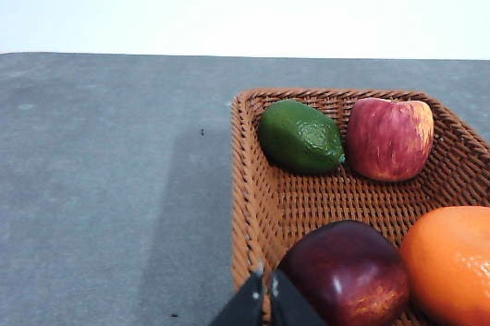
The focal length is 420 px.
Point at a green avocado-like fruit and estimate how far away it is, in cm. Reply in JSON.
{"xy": [299, 137], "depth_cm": 34.8}
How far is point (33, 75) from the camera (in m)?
0.588
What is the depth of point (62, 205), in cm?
34.2
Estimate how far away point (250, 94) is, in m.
0.393
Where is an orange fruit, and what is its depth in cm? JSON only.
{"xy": [482, 269], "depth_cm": 20.6}
